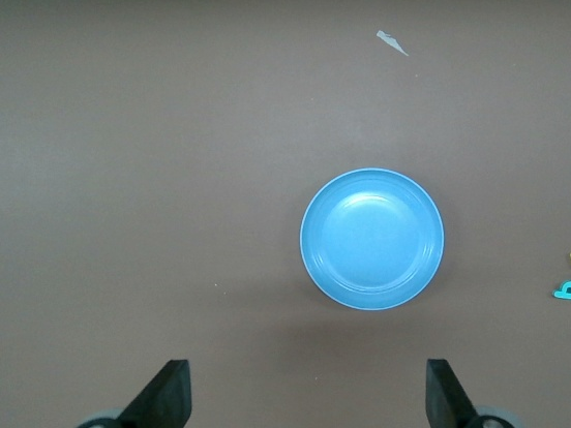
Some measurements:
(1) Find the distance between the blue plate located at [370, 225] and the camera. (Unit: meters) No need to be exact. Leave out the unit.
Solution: 0.57
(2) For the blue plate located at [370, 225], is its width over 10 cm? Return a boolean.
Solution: true
